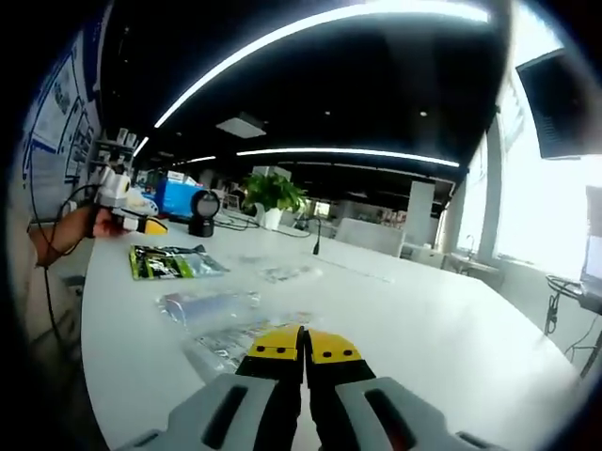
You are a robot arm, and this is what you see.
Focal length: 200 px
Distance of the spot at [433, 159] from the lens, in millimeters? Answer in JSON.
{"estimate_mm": 3188}
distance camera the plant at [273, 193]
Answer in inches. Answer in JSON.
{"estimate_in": 40.2}
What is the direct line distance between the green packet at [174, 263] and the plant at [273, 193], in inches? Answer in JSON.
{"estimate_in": 32.0}
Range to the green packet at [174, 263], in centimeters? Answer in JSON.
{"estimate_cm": 24.9}
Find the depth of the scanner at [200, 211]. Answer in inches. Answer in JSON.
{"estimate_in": 19.5}
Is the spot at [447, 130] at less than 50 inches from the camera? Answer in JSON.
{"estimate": false}
